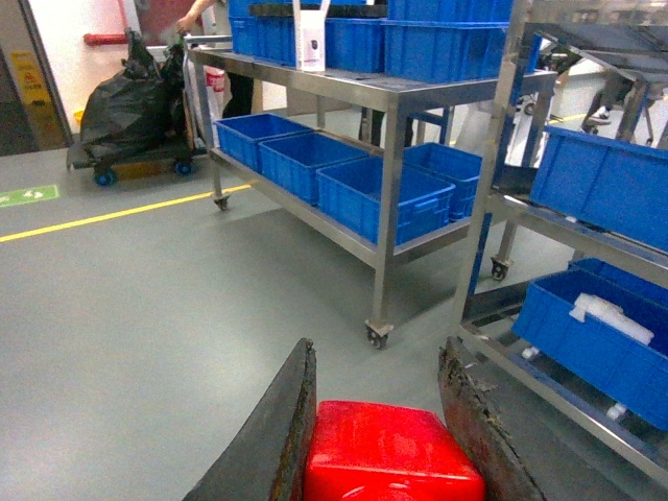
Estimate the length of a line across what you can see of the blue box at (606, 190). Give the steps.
True size: about 17.6 cm
Edge pixels: (598, 224), (619, 140)
Size in the image = sqrt((619 - 598)^2 + (224 - 140)^2) = 87 px
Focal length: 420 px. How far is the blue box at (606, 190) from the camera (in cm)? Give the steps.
Depth = focal length * true size / size in the image = 420 * 17.6 / 87 = 85.0 cm
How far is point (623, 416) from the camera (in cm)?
100.5
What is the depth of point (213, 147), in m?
2.333
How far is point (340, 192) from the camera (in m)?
1.505
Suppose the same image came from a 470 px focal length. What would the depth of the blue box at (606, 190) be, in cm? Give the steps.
Depth = focal length * true size / size in the image = 470 * 17.6 / 87 = 95.1 cm
